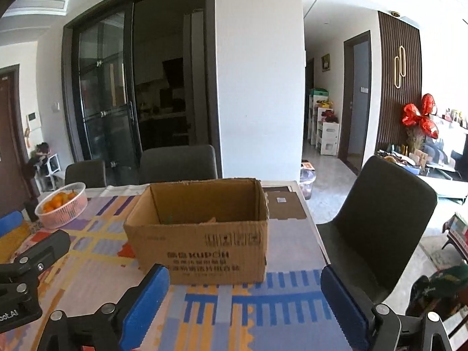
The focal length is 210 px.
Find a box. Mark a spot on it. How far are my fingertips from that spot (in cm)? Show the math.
Where the fingertips would meet: pixel (246, 263), depth: about 12.9 cm
Box: pixel (207, 230), depth: about 29.0 cm
Forward = object depth - fingertip depth = 29.0 - 12.9 = 16.1 cm
Right of the fingertips: about -5.4 cm
Down from the fingertips: about -0.2 cm
Distance = sqrt(forward^2 + right^2 + down^2) = sqrt(16.1^2 + (-5.4)^2 + (-0.2)^2) = 17.0 cm
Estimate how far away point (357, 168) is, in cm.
280.7
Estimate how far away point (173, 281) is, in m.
0.358
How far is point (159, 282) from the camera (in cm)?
9.8
